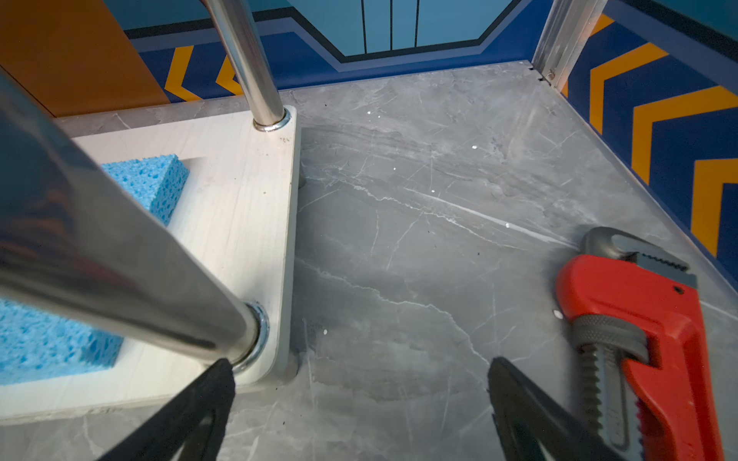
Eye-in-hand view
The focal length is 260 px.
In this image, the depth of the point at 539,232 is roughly 20.7 cm.
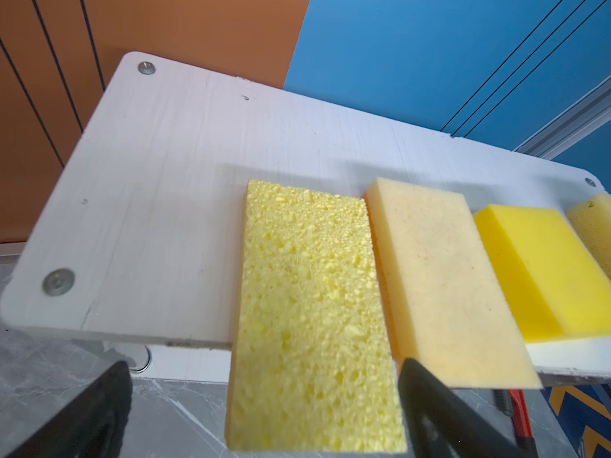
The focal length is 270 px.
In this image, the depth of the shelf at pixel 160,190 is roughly 14.5 cm.
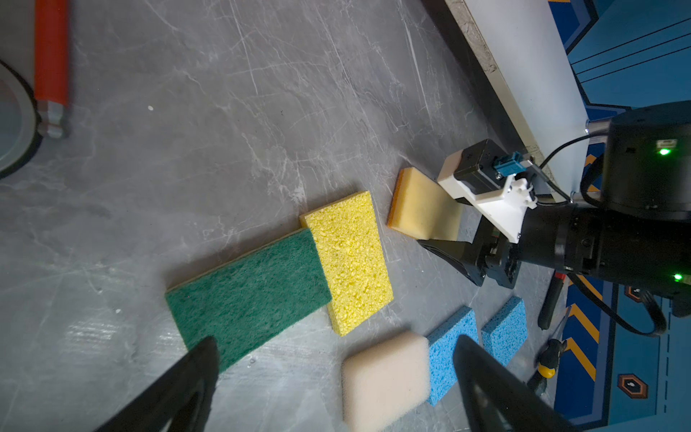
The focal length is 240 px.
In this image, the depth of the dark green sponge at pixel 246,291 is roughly 18.6 cm.
